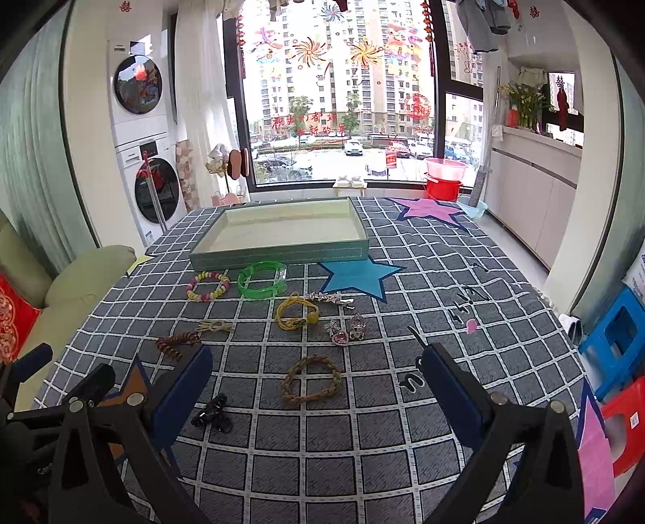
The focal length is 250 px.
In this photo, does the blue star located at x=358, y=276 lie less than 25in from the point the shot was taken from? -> Yes.
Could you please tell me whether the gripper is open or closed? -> The gripper is open.
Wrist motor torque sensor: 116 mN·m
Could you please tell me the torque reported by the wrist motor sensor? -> The wrist motor torque sensor reads 116 mN·m.
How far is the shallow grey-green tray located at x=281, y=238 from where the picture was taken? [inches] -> 17.6in.
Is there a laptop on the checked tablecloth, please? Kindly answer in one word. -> No
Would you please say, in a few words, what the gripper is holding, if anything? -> Nothing at all
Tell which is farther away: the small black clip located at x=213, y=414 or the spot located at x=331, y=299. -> The spot located at x=331, y=299.
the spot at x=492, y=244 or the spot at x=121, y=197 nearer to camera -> The spot at x=492, y=244.
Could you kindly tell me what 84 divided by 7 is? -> 84 divided by 7 is 12.
